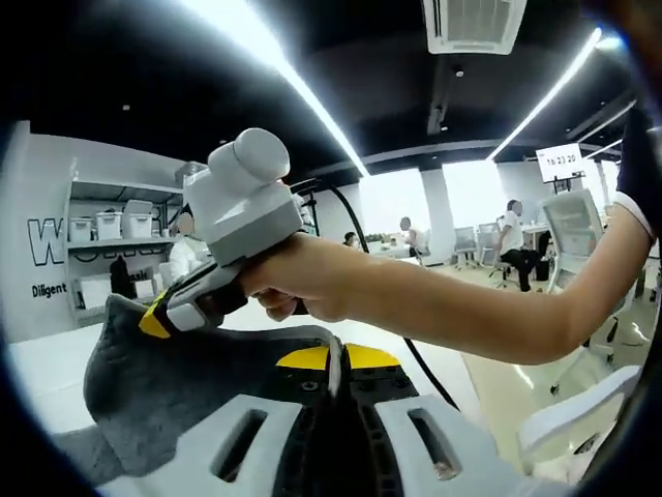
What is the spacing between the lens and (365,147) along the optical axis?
444.6 centimetres

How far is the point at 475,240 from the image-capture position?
429.7 cm

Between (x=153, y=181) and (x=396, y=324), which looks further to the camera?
(x=153, y=181)

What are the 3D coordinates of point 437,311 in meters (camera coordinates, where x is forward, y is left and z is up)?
(0.120, -0.062, -0.039)

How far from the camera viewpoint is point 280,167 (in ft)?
0.411

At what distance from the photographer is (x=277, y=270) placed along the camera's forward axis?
0.131 metres

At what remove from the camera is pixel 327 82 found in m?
2.308

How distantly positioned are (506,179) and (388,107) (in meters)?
3.968

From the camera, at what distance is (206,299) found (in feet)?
0.407

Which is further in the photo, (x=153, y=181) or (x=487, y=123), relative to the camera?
(x=487, y=123)

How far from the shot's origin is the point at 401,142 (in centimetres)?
437.9

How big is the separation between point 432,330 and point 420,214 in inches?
218.53

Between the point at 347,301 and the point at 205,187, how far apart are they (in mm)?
111

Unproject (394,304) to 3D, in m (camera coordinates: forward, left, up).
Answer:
(0.125, -0.036, -0.034)

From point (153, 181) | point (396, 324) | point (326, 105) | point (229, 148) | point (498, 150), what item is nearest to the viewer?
point (229, 148)

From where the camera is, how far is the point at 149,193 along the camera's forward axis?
1743 mm

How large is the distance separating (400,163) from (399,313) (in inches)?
226.37
